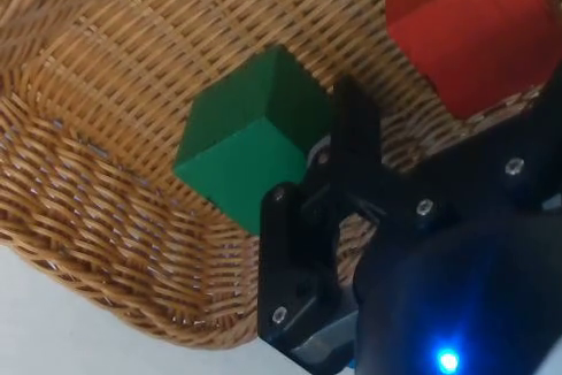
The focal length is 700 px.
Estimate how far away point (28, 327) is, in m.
0.453
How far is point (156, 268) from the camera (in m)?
0.347
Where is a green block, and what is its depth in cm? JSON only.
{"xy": [253, 135], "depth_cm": 26.5}
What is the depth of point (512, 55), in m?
0.244
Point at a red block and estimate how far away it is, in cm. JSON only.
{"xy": [477, 5], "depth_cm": 23.2}
